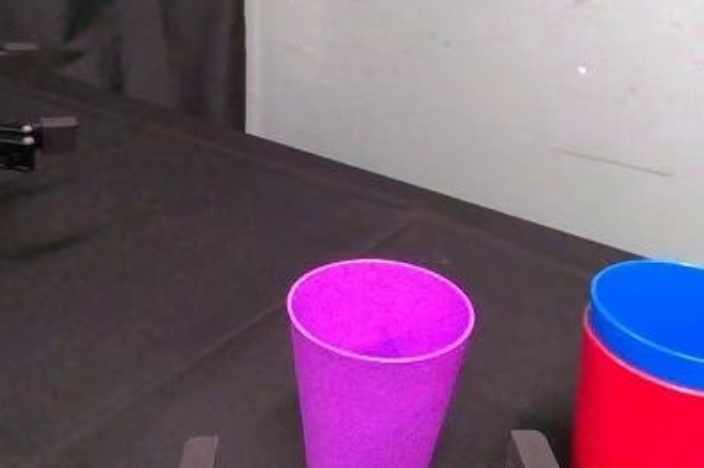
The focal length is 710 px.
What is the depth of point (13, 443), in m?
0.287
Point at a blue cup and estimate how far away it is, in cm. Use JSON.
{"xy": [697, 324], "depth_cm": 25.5}
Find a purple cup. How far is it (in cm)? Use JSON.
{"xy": [379, 383], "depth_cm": 21.8}
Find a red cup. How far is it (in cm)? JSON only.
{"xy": [662, 443], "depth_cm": 21.7}
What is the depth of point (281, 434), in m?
0.298
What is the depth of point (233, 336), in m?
0.360
